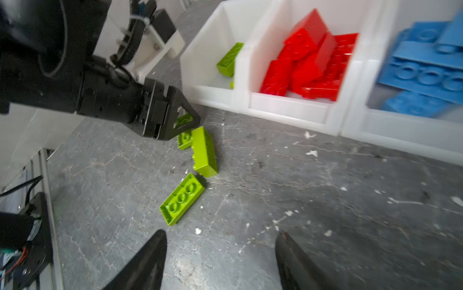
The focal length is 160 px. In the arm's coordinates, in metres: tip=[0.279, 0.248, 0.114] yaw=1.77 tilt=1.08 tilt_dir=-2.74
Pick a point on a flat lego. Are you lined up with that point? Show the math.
Flat lego: pixel (182, 202)
Spot straight below the gripper: (254, 246)
Error right in the picture ≈ -0.090 m
Error up in the picture ≈ 0.051 m
Picture right, in the arm's axes = (cos(yaw), sin(yaw)) = (cos(1.77), sin(1.77)) = (-0.198, 0.980)
Picture up, in the arm's axes = (-sin(yaw), cos(yaw)) = (-0.980, -0.198)
Move = error right × picture right + error up × picture up = -0.090 × (-0.198, 0.980) + 0.051 × (-0.980, -0.198) = (-0.032, -0.098) m
Goal = tip + move = (0.279, 0.248) + (-0.032, -0.098) = (0.247, 0.150) m
Length of the move = √((-0.032)² + (-0.098)²) = 0.103 m
Lined up (within 0.02 m)? 0.103 ≥ 0.02, so no
